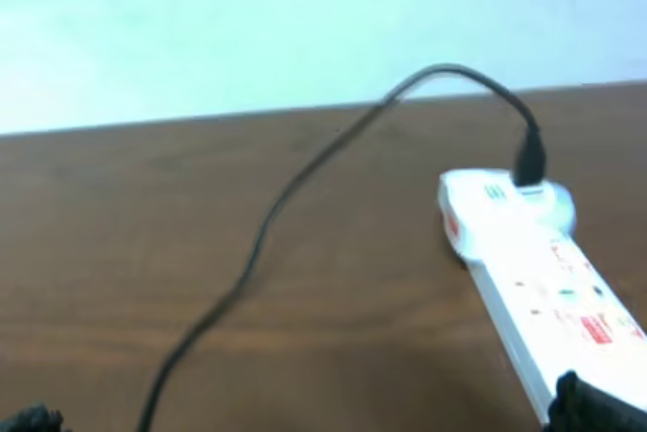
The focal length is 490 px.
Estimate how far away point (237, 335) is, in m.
0.30
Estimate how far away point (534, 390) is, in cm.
24.1
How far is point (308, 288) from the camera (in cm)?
32.7
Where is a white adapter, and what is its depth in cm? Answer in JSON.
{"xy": [568, 329], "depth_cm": 24.9}
